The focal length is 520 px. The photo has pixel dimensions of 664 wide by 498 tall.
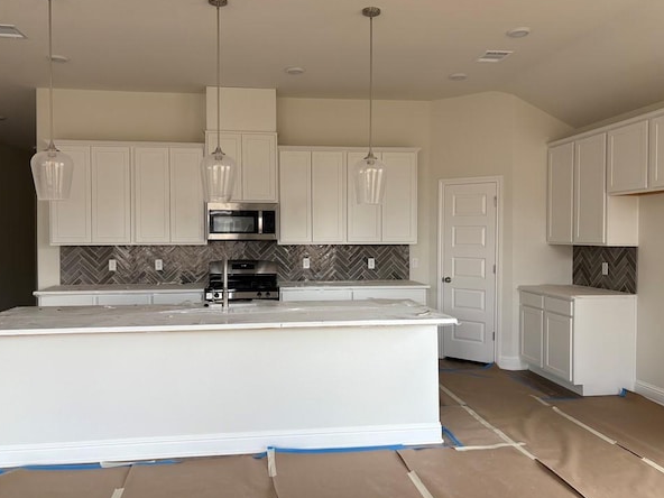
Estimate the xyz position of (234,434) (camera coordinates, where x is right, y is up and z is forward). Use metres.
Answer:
(-0.62, -1.19, 3.33)

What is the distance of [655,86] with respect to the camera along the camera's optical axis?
415 centimetres

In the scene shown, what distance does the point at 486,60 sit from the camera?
4.50 meters

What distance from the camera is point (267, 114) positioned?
5.36 meters

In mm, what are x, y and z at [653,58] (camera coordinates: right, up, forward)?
(2359, 1396, 3830)

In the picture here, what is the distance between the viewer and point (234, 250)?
568 cm

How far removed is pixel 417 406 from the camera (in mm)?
3521

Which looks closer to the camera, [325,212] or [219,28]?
[219,28]

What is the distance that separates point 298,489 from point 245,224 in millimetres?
3026

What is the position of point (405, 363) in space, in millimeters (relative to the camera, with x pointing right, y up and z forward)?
(492, -771, 3497)

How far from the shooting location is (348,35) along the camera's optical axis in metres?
3.95

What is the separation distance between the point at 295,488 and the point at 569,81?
159 inches

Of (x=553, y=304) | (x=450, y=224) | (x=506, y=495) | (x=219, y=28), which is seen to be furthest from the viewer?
(x=450, y=224)

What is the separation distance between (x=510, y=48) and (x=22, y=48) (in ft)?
13.0

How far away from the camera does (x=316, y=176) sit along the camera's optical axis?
18.0ft

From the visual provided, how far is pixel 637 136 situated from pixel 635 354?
189 centimetres

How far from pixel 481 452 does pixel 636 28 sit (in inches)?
121

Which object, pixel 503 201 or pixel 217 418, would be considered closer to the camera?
pixel 217 418

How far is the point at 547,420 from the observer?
155 inches

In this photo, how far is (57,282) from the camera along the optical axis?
5437 millimetres

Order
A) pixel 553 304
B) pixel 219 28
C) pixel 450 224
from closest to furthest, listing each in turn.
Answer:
pixel 219 28 → pixel 553 304 → pixel 450 224

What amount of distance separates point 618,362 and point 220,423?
3.45 metres
